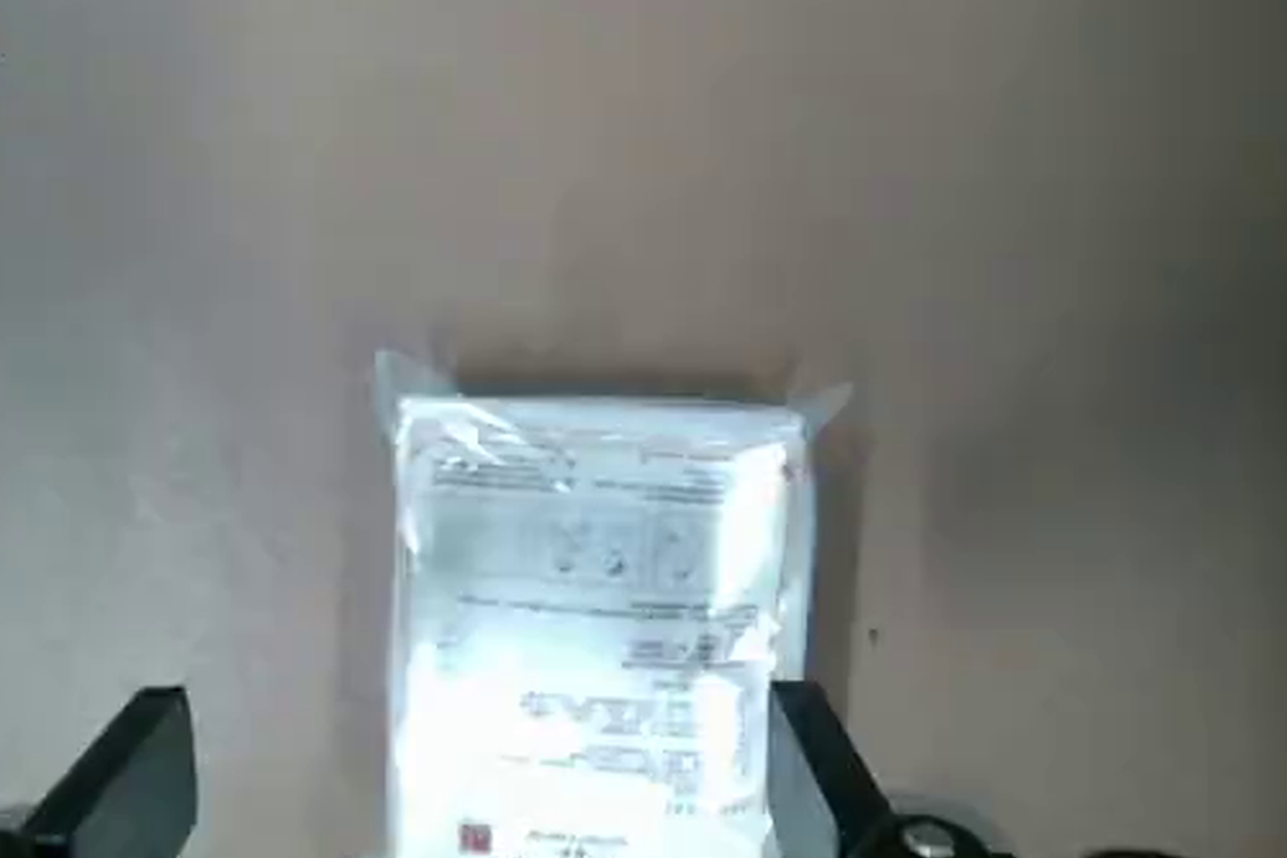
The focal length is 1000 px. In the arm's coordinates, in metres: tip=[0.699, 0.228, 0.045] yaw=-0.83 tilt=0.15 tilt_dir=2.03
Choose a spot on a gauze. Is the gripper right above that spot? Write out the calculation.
Gauze: pixel (592, 602)
Spot straight below the gripper: (515, 636)
Error right in the image ≈ 0.015 m
Error up in the image ≈ 0.007 m
Image right, in the arm's axes = (cos(yaw), sin(yaw)) = (cos(-0.83), sin(-0.83)) = (0.675, -0.738)
Image up, in the arm's axes = (-sin(yaw), cos(yaw)) = (0.738, 0.675)
Move = error right × image right + error up × image up = 0.015 × (0.675, -0.738) + 0.007 × (0.738, 0.675) = (0.015, -0.006) m
Target = tip + move = (0.699, 0.228) + (0.015, -0.006) = (0.714, 0.222) m
Length of the move = √(0.015² + (-0.006)²) = 0.016 m
Lined up (within 0.02 m)? 0.016 < 0.02, so yes
